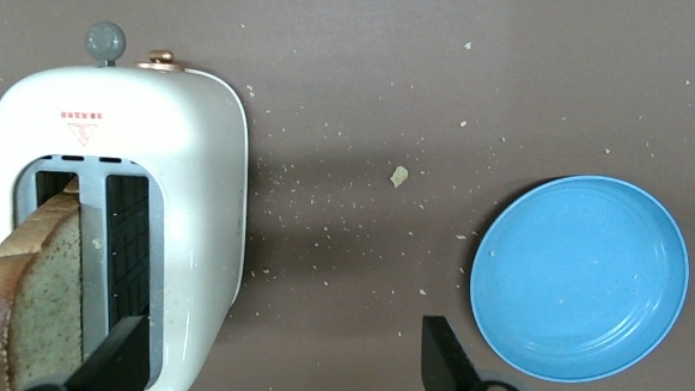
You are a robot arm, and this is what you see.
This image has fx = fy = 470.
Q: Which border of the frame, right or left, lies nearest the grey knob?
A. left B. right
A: A
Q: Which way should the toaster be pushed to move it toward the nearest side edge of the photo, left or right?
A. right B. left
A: B
